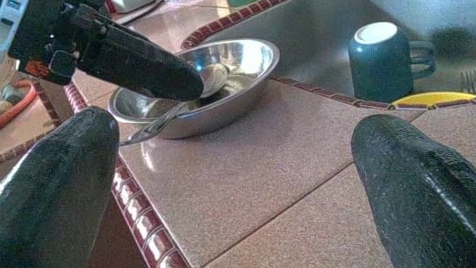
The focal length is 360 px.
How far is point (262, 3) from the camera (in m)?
0.566
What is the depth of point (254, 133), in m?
0.242
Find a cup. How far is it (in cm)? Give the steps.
Position in the image: (382, 51)
Endpoints: (350, 62), (434, 62)
Apparent size = 434 - 350 = 84 px
Physical size ~ 10.5 cm
Distance from the camera = focal length * physical size / apparent size = 360 * 10.5 / 84 = 45.0 cm
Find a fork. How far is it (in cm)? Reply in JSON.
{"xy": [471, 80], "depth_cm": 45.5}
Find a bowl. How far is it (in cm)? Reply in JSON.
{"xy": [249, 58], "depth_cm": 31.5}
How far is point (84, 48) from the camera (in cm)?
20.9
